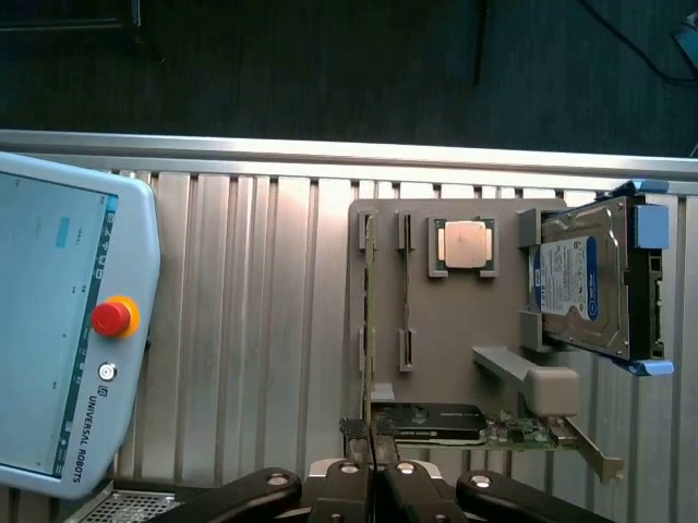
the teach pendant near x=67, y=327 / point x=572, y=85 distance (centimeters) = 144.1
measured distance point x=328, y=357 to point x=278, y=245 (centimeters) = 11.9
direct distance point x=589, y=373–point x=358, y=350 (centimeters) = 22.6
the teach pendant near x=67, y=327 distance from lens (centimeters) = 38.7
